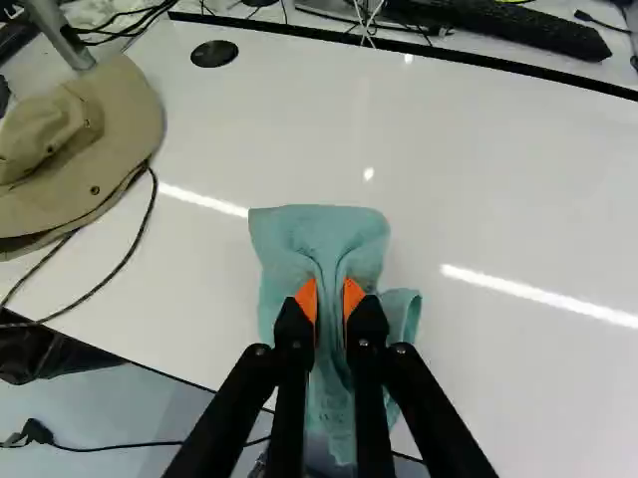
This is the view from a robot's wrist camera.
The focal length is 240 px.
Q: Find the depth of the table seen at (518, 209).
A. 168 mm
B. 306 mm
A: B. 306 mm
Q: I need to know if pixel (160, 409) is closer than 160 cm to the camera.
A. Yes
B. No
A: A. Yes
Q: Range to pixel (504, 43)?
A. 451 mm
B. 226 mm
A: A. 451 mm
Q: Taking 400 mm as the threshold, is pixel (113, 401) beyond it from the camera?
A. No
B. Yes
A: B. Yes
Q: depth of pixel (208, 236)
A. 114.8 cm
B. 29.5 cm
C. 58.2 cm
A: B. 29.5 cm
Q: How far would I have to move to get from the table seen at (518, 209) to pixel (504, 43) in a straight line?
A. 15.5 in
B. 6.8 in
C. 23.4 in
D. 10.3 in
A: A. 15.5 in
